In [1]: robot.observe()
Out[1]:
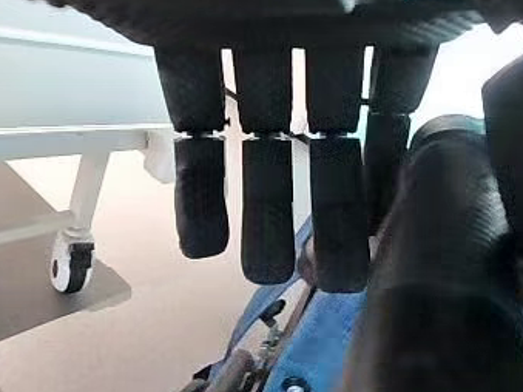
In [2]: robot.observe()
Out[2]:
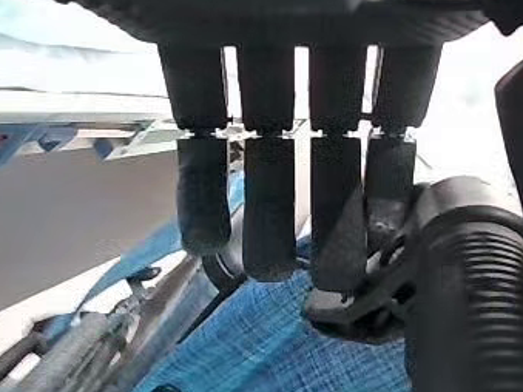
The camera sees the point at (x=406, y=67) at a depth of 107 mm.
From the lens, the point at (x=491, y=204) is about 92 mm away.
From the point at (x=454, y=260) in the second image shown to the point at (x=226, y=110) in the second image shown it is 70 mm.
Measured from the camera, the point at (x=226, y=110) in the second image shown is 122 mm away.
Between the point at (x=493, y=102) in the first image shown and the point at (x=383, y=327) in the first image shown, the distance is 36 mm.
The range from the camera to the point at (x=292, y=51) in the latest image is 102 mm.
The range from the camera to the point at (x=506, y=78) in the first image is 56 mm.
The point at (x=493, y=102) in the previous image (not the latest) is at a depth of 60 mm.
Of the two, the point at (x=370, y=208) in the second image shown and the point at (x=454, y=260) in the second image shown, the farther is the point at (x=370, y=208) in the second image shown.
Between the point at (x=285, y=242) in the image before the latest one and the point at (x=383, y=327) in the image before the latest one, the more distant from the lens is the point at (x=285, y=242) in the image before the latest one.
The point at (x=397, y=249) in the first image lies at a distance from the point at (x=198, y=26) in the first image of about 49 mm.
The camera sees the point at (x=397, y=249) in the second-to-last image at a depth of 71 mm.
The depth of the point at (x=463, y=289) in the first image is 67 mm.
